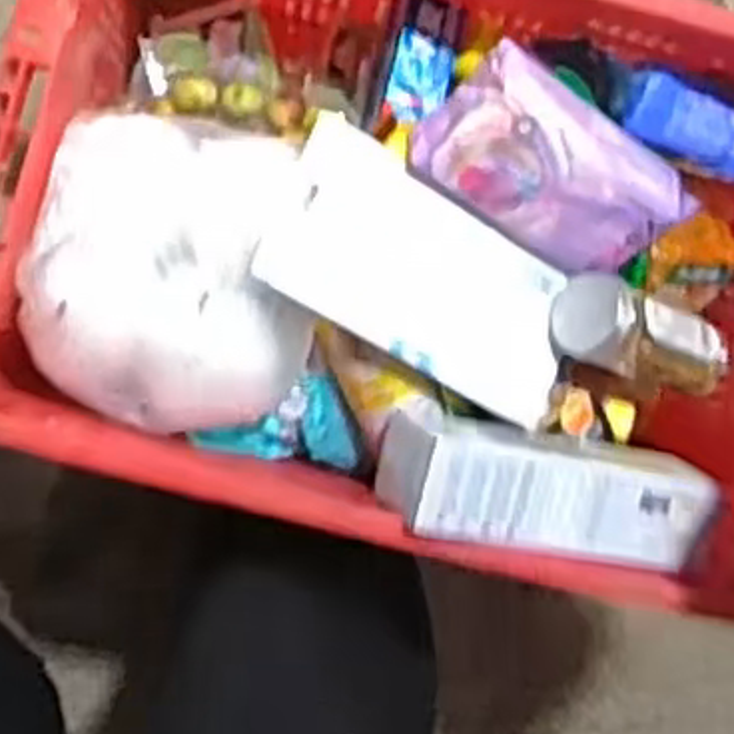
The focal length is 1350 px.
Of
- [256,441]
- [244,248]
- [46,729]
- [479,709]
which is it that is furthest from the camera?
[479,709]

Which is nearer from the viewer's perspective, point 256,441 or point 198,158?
point 198,158

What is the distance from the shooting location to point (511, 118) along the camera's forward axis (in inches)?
34.91

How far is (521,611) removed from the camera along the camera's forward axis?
165.1 cm

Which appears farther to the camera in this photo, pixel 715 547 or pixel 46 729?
pixel 46 729

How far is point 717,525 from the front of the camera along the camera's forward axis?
3.260ft

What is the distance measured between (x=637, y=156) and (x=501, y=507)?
27.0 cm

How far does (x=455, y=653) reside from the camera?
164.8cm

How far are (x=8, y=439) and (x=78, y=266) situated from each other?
0.126 metres

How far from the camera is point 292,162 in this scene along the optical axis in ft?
3.051

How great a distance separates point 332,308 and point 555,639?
84.2 cm

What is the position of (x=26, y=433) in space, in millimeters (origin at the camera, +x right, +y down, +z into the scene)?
(-227, 44, 902)

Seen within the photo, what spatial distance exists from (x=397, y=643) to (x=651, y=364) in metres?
0.316

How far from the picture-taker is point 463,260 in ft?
3.229

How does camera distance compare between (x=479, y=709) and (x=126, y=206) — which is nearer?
(x=126, y=206)

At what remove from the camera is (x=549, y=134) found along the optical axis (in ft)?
2.951

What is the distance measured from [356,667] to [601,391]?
282 millimetres

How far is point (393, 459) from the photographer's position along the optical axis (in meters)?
0.956

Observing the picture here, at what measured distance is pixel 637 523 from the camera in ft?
3.190

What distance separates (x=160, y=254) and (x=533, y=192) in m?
0.260

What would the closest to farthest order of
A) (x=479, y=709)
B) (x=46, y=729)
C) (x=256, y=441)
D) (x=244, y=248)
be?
(x=244, y=248), (x=256, y=441), (x=46, y=729), (x=479, y=709)

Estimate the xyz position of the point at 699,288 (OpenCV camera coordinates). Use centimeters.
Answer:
(25.9, -6.2, 106.2)

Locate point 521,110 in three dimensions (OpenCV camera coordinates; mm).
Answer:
(102, -169, 885)
